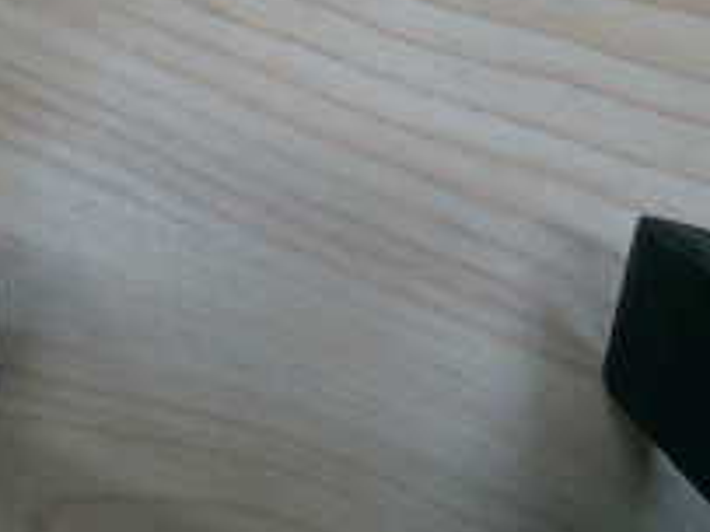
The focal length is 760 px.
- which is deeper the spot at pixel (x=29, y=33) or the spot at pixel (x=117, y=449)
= spot at pixel (x=29, y=33)
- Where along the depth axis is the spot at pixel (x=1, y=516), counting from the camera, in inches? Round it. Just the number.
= 3
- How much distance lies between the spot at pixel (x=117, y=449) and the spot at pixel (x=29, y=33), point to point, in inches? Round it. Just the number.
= 3
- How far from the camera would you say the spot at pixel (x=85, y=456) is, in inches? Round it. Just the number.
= 4
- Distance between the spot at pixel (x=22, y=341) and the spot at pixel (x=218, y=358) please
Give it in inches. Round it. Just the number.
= 1
